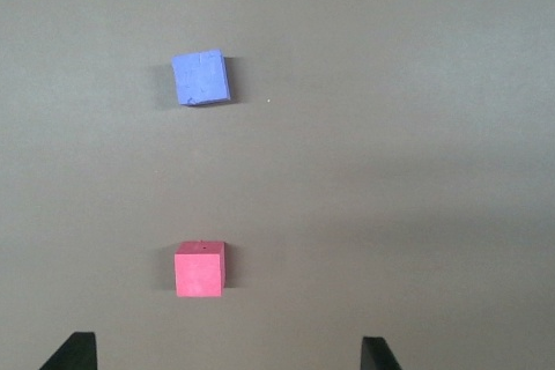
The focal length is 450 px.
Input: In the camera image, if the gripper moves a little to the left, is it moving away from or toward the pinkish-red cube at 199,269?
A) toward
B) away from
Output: A)
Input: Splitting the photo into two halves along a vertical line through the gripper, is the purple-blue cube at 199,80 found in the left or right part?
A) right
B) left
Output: B)
